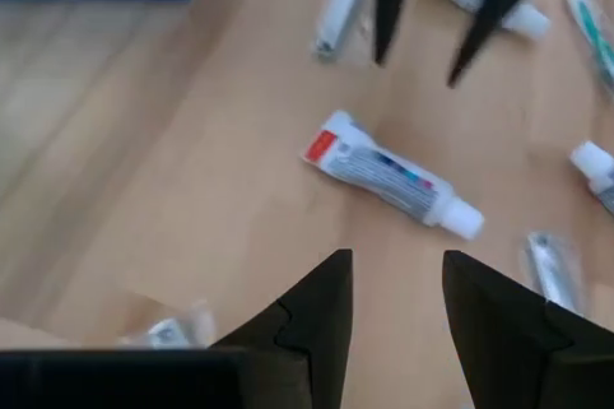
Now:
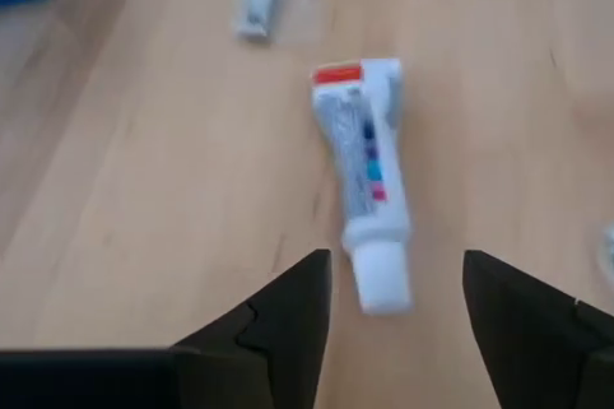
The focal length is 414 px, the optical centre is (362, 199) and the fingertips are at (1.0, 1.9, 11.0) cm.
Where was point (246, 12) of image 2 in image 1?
[319, 38]
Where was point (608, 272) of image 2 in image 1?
[521, 260]
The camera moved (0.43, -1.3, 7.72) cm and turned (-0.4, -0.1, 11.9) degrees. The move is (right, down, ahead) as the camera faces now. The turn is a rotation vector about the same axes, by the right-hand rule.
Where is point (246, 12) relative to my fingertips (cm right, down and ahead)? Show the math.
Same point in image 1: (319, 38)
Lens distortion: small
Without the rotation = (319, 38) rotated by (0.4, 0.1, -11.9) degrees = (287, 47)
Parallax in x = 287 − 246 = 41 px
Pixels from centre = 287 − 362 = -75 px
Depth = (focal length × move right − pixels from centre × move ahead) / parallax = (414 × 0.43 − (-75) × 7.72) / 41 = (178.02 − (-579)) / 41 = 757.02 / 41 = 18.5 cm
Right of the camera = (x − centre x) × depth / focal length = (246 − 362) × 18.5 / 414 = -5.2 cm
Down from the camera = (y − centre y) × depth / focal length = (12 − 199) × 18.5 / 414 = -8.4 cm
Offset = (right, down, depth) − fingertips = (-5.2, -8.4, 18.5) − (1.0, 1.9, 11.0) = (-6.2, -10.3, 7.5) cm
Would closing now pinch that exact spot? no
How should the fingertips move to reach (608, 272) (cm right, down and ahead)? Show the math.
Same point in image 1: (521, 260)
Lens distortion: small
Without the rotation = (521, 260) rotated by (0.4, 0.1, -11.9) degrees = (531, 223)
Parallax in x = 531 − 608 = -77 px
Pixels from centre = 531 − 362 = 169 px
Depth = (focal length × move right − pixels from centre × move ahead) / parallax = (414 × 0.43 − 169 × 7.72) / (-77) = (178.02 − 1304.68) / (-77) = -1126.66 / (-77) = 14.6 cm
Right of the camera = (x − centre x) × depth / focal length = (608 − 362) × 14.6 / 414 = 8.7 cm
Down from the camera = (y − centre y) × depth / focal length = (272 − 199) × 14.6 / 414 = 2.6 cm
Offset = (right, down, depth) − fingertips = (8.7, 2.6, 14.6) − (1.0, 1.9, 11.0) = (7.7, 0.7, 3.6) cm
Would closing now pinch that exact spot? no
